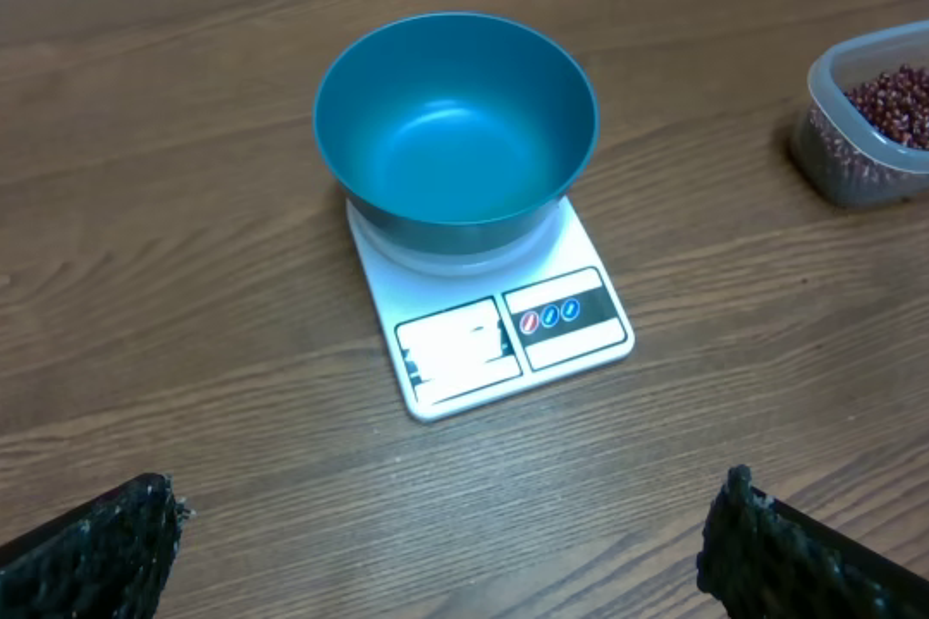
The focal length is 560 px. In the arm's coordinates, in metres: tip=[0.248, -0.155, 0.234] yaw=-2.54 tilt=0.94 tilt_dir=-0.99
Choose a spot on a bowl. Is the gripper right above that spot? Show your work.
Bowl: pixel (453, 128)
Where the gripper would land: (435, 575)
Error right in the picture ≈ 0.006 m
Error up in the picture ≈ 0.287 m
Picture right, in the arm's axes = (cos(yaw), sin(yaw)) = (cos(-2.54), sin(-2.54)) = (-0.824, -0.566)
Picture up, in the arm's axes = (-sin(yaw), cos(yaw)) = (0.566, -0.824)
Move = error right * picture right + error up * picture up = 0.006 * (-0.824, -0.566) + 0.287 * (0.566, -0.824) = (0.157, -0.240) m
Goal = tip + move = (0.248, -0.155) + (0.157, -0.240) = (0.405, -0.395) m
Length of the move = sqrt(0.157^2 + (-0.240)^2) = 0.287 m
Lined up (within 0.02 m)? 0.287 >= 0.02, so no
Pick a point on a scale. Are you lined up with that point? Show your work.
Scale: pixel (492, 336)
Where the gripper would land: (435, 575)
Error right in the picture ≈ 0.033 m
Error up in the picture ≈ 0.136 m
Picture right, in the arm's axes = (cos(yaw), sin(yaw)) = (cos(-2.54), sin(-2.54)) = (-0.824, -0.566)
Picture up, in the arm's axes = (-sin(yaw), cos(yaw)) = (0.566, -0.824)
Move = error right * picture right + error up * picture up = 0.033 * (-0.824, -0.566) + 0.136 * (0.566, -0.824) = (0.050, -0.131) m
Goal = tip + move = (0.248, -0.155) + (0.050, -0.131) = (0.298, -0.286) m
Length of the move = sqrt(0.050^2 + (-0.131)^2) = 0.140 m
Lined up (within 0.02 m)? 0.140 >= 0.02, so no
